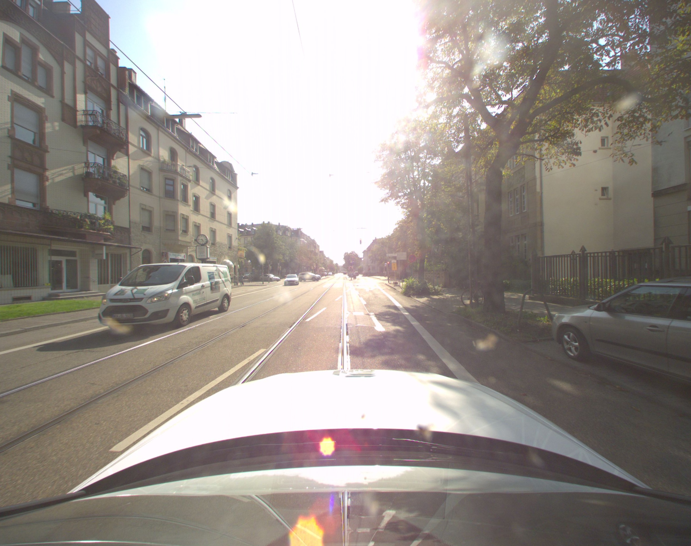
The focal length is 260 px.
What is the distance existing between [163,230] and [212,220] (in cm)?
1006

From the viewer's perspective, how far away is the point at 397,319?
8.44 meters

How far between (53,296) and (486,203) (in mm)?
23031

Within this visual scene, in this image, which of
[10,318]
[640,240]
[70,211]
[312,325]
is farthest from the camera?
[640,240]

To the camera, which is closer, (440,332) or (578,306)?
(578,306)

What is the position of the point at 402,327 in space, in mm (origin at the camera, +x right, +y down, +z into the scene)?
(1445, 1543, 7200)

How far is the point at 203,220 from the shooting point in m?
31.8

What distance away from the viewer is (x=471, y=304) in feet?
31.0

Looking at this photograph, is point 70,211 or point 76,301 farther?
point 70,211

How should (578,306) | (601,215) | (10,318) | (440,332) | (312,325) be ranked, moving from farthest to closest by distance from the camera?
1. (601,215)
2. (10,318)
3. (312,325)
4. (440,332)
5. (578,306)

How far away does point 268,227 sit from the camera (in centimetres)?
5922

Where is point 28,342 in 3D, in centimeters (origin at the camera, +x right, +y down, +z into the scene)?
(-801, 176, 643)

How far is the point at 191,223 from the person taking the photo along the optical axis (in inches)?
1151

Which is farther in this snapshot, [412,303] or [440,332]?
[412,303]

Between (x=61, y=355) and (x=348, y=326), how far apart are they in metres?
6.11

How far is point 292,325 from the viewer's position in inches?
303

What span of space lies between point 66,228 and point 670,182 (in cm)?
3222

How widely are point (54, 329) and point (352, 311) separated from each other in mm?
9584

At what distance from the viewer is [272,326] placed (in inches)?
294

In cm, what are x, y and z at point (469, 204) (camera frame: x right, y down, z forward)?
(442, -246, 964)

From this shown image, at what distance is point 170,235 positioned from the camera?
80.7 ft

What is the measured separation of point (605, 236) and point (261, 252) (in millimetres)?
54688

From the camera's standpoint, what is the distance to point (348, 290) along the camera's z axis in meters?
22.4
